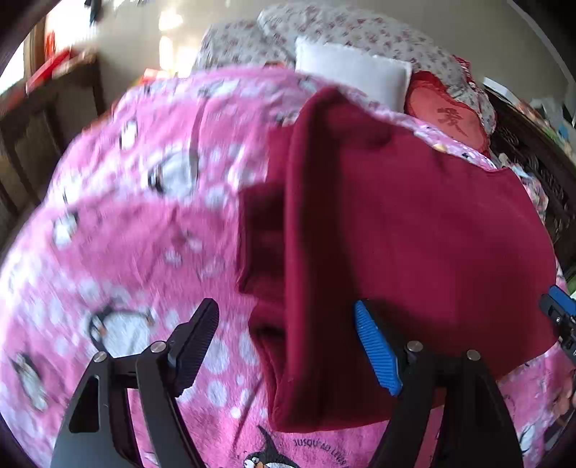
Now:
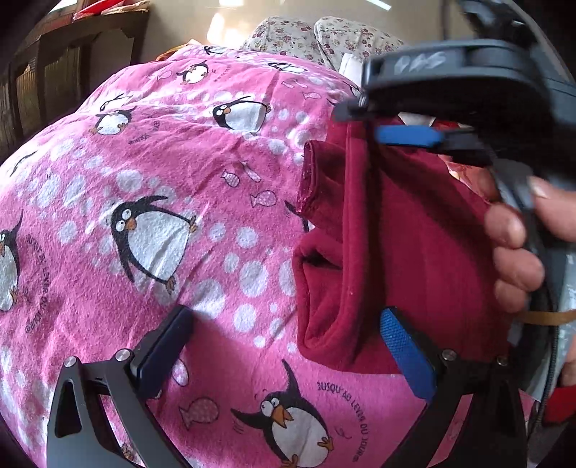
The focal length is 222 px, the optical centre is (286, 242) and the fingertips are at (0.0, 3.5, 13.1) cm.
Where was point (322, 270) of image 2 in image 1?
[278, 339]
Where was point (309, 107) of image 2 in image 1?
[241, 134]
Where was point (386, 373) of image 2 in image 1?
[365, 425]
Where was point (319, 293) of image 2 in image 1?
[280, 361]
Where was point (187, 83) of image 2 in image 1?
[122, 150]
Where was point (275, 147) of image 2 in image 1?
[213, 202]
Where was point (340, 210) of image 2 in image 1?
[279, 276]
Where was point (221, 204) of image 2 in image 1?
[169, 289]
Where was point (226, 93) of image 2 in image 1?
[157, 150]
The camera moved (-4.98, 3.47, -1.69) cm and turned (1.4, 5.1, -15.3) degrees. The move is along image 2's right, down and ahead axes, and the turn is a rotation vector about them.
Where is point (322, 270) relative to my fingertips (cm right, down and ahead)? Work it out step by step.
Same point in image 1: (278, 339)
Lens distortion: small
With the camera's turn undone = (278, 339) rotated by (-1.4, -5.1, 15.3) degrees = (231, 338)
Disparity in x = 231 - 322 = -91 px
Pixels from centre = 231 - 286 = -55 px
Depth = (focal length * move right - pixels from centre * move ahead) / disparity = (222 * (-4.98) - (-55) * (-1.69)) / (-91) = (-1105.56 - 92.95) / (-91) = -1198.51 / (-91) = 13.2 cm
Right of the camera = (x - centre x) * depth / focal length = (322 - 286) * 13.2 / 222 = 2.1 cm
Down from the camera = (y - centre y) * depth / focal length = (270 - 242) * 13.2 / 222 = 1.7 cm
From the fingertips = (right, down, depth) - fingertips = (2.1, 1.7, 13.2) - (0.0, 3.5, 13.1) = (2.1, -1.8, 0.1) cm
Between the fingers? maybe
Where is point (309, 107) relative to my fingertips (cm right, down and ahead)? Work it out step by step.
Same point in image 1: (241, 134)
Lens distortion: too large to triangulate
Depth ~ 18.5 cm
Right of the camera ~ 2.2 cm
Down from the camera ~ -13.0 cm
From the fingertips = (right, down, depth) - fingertips = (2.2, -13.0, 18.5) - (0.0, 3.5, 13.1) = (2.2, -16.5, 5.4) cm
Between the fingers? no
